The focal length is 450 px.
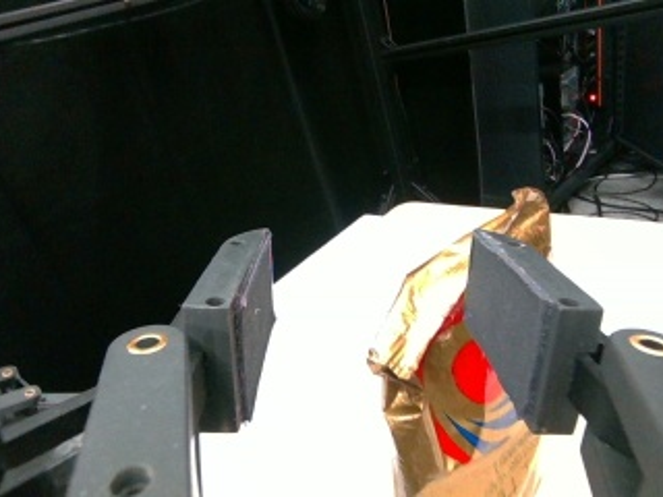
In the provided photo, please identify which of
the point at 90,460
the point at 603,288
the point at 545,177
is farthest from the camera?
the point at 545,177

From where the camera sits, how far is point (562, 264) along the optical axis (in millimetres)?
402

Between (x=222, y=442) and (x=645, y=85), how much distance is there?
175.1 cm

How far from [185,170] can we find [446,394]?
1034 mm

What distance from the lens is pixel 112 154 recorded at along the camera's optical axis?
0.975 m

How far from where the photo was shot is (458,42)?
1.152 m

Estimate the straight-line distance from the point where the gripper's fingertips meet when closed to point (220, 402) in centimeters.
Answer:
4.8

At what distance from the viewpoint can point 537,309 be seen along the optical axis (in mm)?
79

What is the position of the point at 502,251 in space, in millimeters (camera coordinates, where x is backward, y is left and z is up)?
(-96, -37, -1)

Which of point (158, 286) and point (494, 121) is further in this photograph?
point (494, 121)

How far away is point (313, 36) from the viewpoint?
1.269 metres

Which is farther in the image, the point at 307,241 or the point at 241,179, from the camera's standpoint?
the point at 307,241

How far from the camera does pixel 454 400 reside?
0.509 ft

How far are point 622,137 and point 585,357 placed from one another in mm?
1972

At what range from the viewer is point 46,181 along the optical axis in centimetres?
90.5

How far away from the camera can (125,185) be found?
1.000 meters

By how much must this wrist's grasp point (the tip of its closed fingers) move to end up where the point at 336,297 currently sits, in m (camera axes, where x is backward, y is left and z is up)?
(-0.353, 0.003, -0.044)

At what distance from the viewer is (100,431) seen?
5.3 cm

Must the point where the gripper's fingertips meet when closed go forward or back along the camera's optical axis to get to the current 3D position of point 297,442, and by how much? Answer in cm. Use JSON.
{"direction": "forward", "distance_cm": 20.7}

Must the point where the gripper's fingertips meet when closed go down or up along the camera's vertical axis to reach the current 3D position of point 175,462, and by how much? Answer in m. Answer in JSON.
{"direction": "down", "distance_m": 0.017}

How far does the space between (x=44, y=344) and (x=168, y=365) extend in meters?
1.071

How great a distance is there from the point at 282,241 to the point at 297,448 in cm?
100.0

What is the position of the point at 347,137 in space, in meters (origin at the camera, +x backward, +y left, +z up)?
(-1.396, -0.049, 0.344)

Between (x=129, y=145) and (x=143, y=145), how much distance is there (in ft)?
0.103

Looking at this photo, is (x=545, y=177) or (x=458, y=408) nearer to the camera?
(x=458, y=408)

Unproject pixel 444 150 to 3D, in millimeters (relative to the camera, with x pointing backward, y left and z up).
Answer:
(-1441, -362, 315)

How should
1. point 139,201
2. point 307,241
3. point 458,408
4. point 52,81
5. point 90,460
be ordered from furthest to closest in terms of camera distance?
point 307,241, point 139,201, point 52,81, point 458,408, point 90,460
